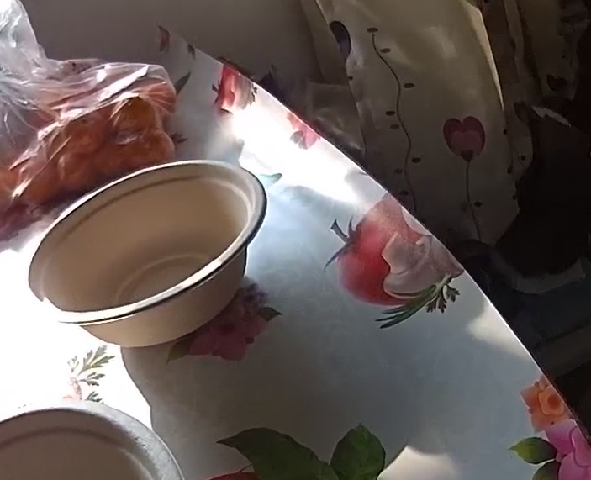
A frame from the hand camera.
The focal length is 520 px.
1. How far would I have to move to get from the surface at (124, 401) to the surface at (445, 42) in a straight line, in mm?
Somewhere around 413 mm.
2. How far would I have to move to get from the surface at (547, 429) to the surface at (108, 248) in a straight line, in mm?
Somewhere around 249 mm.
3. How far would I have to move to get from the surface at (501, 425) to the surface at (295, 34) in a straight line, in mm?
Somewhere around 664 mm.
